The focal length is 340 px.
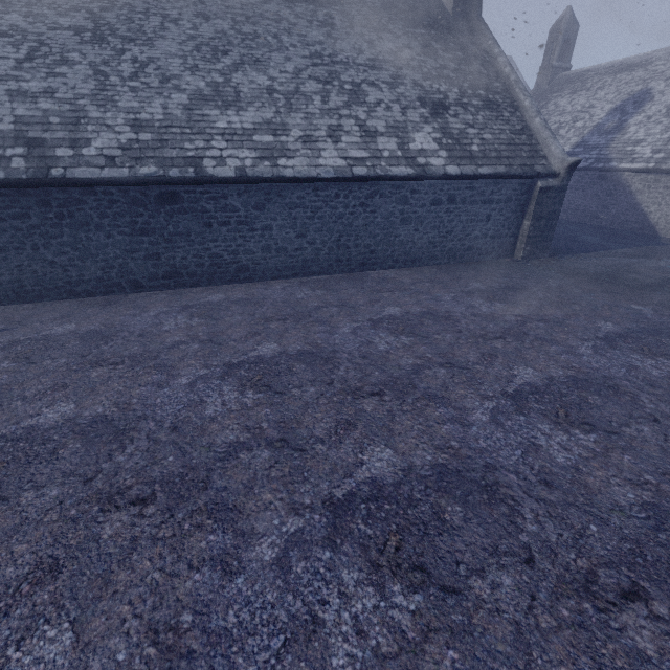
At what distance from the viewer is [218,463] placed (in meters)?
4.08

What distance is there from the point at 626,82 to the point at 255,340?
2847 centimetres

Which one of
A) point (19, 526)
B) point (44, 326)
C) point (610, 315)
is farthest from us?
point (610, 315)

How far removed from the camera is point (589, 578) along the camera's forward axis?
2.96 metres

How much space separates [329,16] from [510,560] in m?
16.0

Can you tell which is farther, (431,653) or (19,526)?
(19,526)

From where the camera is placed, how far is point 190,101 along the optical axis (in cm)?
913

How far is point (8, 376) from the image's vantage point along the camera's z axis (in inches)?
225

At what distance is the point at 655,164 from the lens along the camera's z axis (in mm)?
15898

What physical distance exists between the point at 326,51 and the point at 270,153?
4.98 meters

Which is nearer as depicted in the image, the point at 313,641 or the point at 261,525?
the point at 313,641

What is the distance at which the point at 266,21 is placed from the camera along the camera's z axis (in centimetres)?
1099

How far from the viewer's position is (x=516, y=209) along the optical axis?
11.7m

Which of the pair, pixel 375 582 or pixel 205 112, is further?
pixel 205 112

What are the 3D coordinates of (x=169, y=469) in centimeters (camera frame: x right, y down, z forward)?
(-198, 161, 400)

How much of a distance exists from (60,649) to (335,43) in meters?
15.1

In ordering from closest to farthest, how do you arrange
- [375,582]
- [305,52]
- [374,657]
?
[374,657] < [375,582] < [305,52]

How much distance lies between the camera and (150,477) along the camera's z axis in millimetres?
3896

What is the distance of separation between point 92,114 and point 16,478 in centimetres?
876

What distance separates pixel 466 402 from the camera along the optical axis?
5.10 m

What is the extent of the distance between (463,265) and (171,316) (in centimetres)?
938

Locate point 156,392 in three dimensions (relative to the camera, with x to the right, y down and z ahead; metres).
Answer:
(-2.84, 0.91, 5.33)

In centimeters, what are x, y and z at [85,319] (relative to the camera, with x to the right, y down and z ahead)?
(-576, -35, 773)
